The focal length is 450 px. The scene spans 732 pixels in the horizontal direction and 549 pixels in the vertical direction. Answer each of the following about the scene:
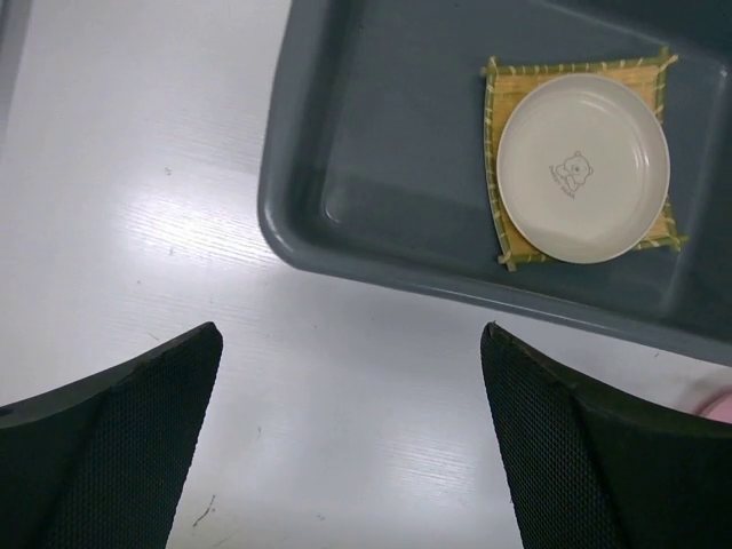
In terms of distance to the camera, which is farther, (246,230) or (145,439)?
(246,230)

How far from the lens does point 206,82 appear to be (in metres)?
0.452

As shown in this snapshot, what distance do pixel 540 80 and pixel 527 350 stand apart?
18.01 inches

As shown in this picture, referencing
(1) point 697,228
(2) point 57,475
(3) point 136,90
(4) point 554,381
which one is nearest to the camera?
(2) point 57,475

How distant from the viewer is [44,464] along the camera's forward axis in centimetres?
6.8

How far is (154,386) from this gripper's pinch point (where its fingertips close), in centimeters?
6.4

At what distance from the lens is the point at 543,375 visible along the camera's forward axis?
0.097 meters

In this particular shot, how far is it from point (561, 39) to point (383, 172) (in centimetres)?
24.9

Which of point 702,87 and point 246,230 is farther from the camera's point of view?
point 702,87

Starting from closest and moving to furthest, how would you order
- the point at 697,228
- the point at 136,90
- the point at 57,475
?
the point at 57,475 → the point at 136,90 → the point at 697,228

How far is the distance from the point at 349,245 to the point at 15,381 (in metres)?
0.361

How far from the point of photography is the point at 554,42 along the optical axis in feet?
1.613

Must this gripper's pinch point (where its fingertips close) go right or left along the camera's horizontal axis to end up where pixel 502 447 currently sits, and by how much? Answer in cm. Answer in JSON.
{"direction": "right", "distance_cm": 4.3}

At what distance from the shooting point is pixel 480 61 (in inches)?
19.02

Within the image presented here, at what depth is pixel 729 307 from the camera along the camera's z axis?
0.461 meters

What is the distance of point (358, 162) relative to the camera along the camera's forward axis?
473 millimetres

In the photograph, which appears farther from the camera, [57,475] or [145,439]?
[145,439]

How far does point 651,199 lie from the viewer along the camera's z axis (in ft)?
1.615

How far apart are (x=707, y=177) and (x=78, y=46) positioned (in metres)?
0.690

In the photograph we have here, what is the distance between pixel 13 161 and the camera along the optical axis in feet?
1.419

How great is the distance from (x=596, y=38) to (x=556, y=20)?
0.051 meters

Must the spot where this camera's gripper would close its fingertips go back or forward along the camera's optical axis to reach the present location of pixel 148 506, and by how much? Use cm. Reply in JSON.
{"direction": "back", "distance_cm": 4.9}

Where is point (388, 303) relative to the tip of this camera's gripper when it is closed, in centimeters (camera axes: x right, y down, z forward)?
(3.0, 1.0, 34.0)

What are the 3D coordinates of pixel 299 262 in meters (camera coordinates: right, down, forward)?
(-0.049, -0.012, 0.330)

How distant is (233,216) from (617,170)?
421 millimetres

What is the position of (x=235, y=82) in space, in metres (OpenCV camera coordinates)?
(-0.134, -0.200, 0.456)

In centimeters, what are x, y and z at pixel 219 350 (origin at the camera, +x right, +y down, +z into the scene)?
(-4.9, 2.4, 15.0)
